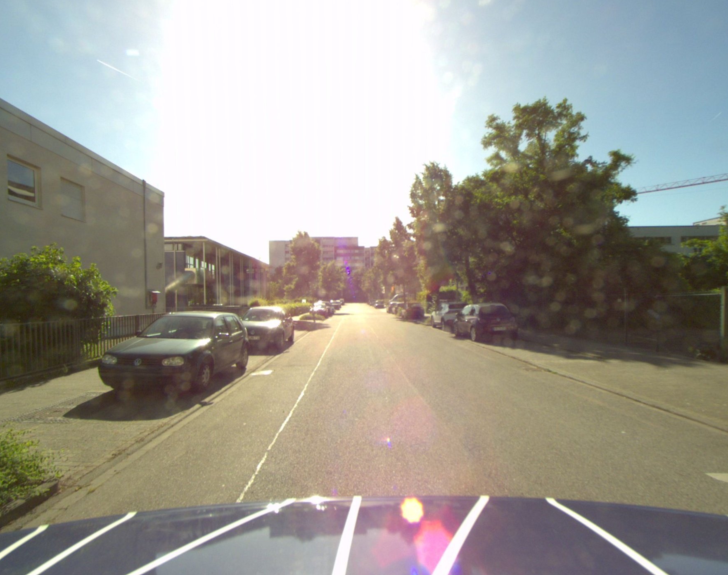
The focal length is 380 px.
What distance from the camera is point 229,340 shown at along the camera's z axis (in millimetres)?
8389

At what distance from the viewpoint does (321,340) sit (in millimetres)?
16600

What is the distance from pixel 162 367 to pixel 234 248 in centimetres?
3566

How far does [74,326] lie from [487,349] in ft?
39.8

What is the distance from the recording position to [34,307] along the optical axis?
8.21 meters

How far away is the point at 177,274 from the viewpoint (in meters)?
32.1

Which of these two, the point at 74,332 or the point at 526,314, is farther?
the point at 526,314

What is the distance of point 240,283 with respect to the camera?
145 ft

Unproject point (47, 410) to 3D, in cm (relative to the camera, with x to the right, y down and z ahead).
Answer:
(-513, 200, 591)

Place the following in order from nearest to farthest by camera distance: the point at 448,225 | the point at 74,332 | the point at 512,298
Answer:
the point at 74,332
the point at 512,298
the point at 448,225

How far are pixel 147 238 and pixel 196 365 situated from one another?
687 inches

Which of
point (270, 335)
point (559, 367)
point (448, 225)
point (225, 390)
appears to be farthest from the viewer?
point (448, 225)

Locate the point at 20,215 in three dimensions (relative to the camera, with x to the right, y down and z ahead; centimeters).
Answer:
(-1183, -245, 1296)

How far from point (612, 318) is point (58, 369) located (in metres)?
22.5

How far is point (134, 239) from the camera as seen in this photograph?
1961 centimetres

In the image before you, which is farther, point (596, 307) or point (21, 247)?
point (596, 307)

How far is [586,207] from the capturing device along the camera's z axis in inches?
710

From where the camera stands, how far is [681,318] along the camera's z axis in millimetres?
19675

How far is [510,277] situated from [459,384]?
1451cm

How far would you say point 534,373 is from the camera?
9242 mm

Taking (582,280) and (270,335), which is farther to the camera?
(582,280)

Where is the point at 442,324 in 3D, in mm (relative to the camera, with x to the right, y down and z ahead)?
(4219, 2007, 20256)

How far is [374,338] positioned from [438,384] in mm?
9365
